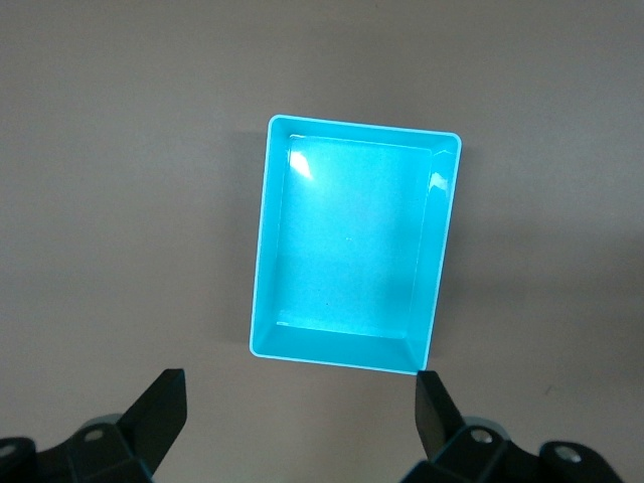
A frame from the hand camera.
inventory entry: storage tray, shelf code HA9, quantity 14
- Is point (78,445) less than 200 mm away from where the picture was taken? Return a boolean.
- True
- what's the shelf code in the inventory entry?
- HA9
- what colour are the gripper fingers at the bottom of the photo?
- they're black.
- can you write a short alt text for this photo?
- an empty bright blue tray on a plain grey surface, with two black gripper fingers at the bottom edge.
- Who is nearer to the camera, point (434,343) or the blue container at (263,243)?
- The blue container at (263,243).
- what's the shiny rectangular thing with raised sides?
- an empty plastic tray
